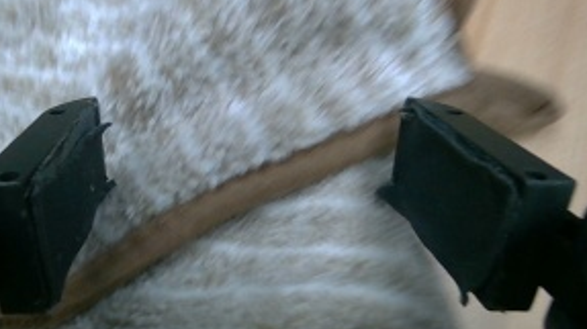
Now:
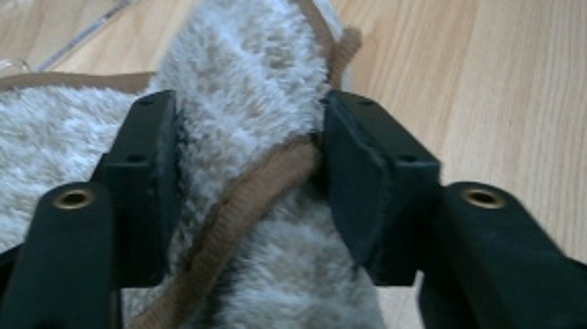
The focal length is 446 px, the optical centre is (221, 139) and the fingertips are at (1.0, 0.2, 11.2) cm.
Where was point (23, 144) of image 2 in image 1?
[12, 24]
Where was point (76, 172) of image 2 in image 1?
[71, 59]
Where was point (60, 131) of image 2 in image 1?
[54, 15]
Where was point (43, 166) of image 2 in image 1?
[36, 49]
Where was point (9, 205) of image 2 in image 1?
out of view
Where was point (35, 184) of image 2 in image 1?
[27, 67]
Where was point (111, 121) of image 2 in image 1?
[113, 4]
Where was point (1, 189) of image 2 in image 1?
out of view
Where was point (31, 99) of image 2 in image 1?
out of view
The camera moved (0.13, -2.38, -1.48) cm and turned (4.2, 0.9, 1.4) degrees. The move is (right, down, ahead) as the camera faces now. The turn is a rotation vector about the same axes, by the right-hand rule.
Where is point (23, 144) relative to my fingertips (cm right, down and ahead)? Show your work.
Match in image 1: (12, 24)
Lens distortion: small
Corrected for the turn = (12, 24) rotated by (-4.2, -0.9, -1.4) degrees = (4, 63)
Disparity in y = 63 - 144 = -81 px
Pixels from centre = 63 - 139 = -76 px
Depth = (focal length * move down - pixels from centre * move ahead) / disparity = (446 * (-2.38) - (-76) * (-1.48)) / (-81) = (-1061.48 - 112.48) / (-81) = -1173.96 / (-81) = 14.5 cm
Right of the camera = (x - centre x) * depth / focal length = (23 - 221) * 14.5 / 446 = -6.4 cm
Down from the camera = (y - centre y) * depth / focal length = (144 - 139) * 14.5 / 446 = 0.2 cm
From the fingertips = (right, down, depth) - fingertips = (-6.4, 0.2, 14.5) - (1.0, 0.2, 11.2) = (-7.4, 0.0, 3.3) cm
If I closed now, would that point be between the fingertips? no
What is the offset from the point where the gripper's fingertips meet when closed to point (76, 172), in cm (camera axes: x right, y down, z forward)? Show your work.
Match in image 1: (71, 59)
Lens distortion: small
Corrected for the turn = (71, 59) rotated by (-4.2, -0.9, -1.4) degrees = (63, 96)
Disparity in y = 96 - 172 = -76 px
Pixels from centre = 96 - 139 = -43 px
Depth = (focal length * move down - pixels from centre * move ahead) / disparity = (446 * (-2.38) - (-43) * (-1.48)) / (-76) = (-1061.48 - 63.64) / (-76) = -1125.12 / (-76) = 14.8 cm
Right of the camera = (x - centre x) * depth / focal length = (76 - 221) * 14.8 / 446 = -4.8 cm
Down from the camera = (y - centre y) * depth / focal length = (172 - 139) * 14.8 / 446 = 1.1 cm
From the fingertips = (right, down, depth) - fingertips = (-4.8, 1.1, 14.8) - (1.0, 0.2, 11.2) = (-5.8, 0.9, 3.6) cm
If I closed now, would that point be between the fingertips? no
